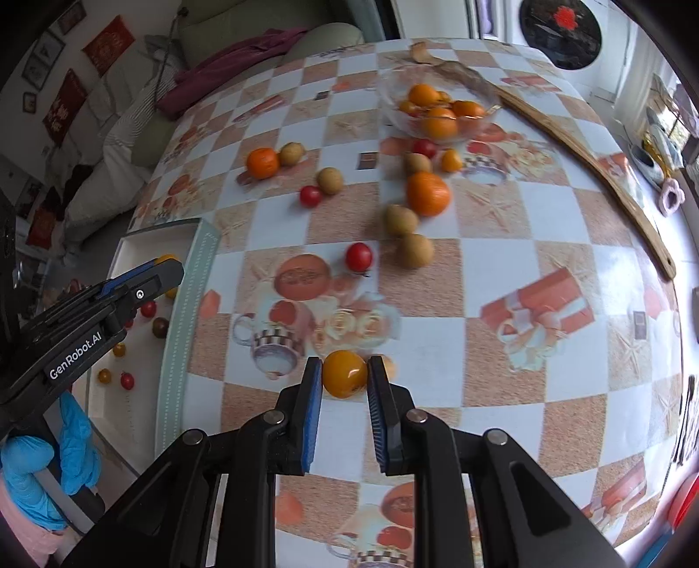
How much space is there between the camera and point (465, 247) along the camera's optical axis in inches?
7.56

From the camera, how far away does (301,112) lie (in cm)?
30.3

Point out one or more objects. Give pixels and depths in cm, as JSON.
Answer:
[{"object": "checkered worktop", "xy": [503, 271], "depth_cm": 17.8}]

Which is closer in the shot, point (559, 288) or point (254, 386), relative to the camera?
point (559, 288)

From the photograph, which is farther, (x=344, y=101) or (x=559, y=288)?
(x=344, y=101)

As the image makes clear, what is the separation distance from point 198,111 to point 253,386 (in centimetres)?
57.9

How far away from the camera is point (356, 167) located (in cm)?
24.5

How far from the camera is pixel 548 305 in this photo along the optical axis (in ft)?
0.52

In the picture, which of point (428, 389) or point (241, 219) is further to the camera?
point (241, 219)

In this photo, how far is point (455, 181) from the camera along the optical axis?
0.21m

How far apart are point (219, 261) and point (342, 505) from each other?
255mm

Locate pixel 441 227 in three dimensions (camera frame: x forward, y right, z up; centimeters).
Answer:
(20.2, 7.9, 5.7)

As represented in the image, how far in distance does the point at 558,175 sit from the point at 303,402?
0.29 meters

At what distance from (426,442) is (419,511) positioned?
0.02 m

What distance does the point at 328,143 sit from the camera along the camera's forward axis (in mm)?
266

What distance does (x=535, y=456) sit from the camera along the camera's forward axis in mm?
131

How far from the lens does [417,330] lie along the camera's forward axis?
0.18 metres

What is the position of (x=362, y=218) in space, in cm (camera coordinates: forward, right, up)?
(22.4, 1.6, 6.9)
